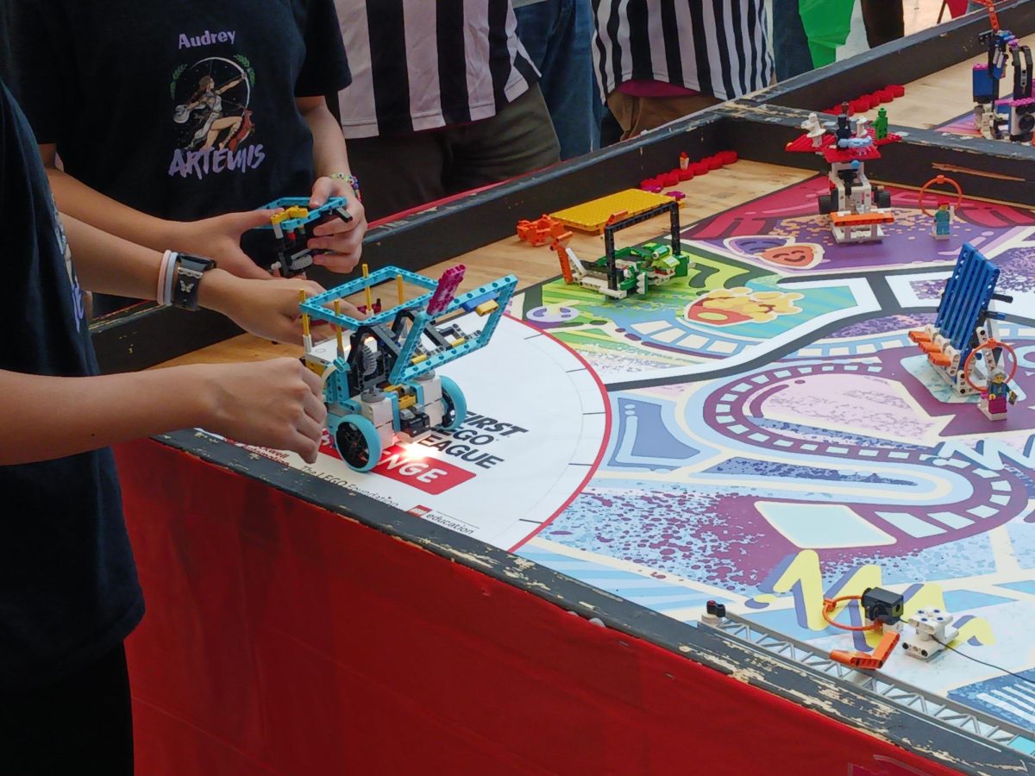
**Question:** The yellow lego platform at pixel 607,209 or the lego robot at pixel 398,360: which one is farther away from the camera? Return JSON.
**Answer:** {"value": "yellow lego platform"}

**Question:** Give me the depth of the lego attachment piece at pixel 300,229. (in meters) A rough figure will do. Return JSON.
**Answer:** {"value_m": 2.1}

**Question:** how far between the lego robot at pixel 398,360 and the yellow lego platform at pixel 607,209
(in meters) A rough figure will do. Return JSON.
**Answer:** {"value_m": 0.6}

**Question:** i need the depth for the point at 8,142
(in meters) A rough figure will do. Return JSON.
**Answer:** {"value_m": 1.6}

